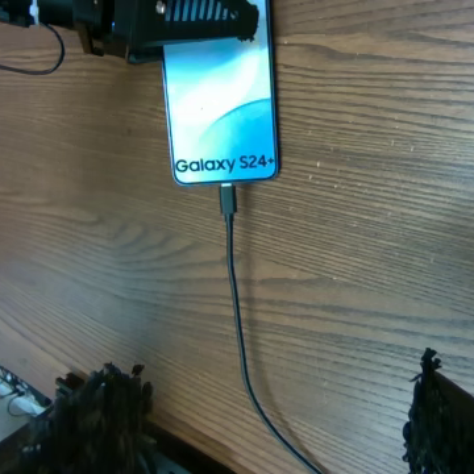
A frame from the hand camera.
Across and up/down, how far is the phone from where the TCP is pointing?
a. 4.6 centimetres to the left and 5.2 centimetres up
b. 4.6 centimetres to the right and 5.2 centimetres down
c. 4.6 centimetres to the right and 5.2 centimetres up
d. 4.6 centimetres to the left and 5.2 centimetres down
a.
how far till the fingertips are even with the phone
a. 45.6 centimetres
b. 25.3 centimetres
c. 14.0 centimetres
b.
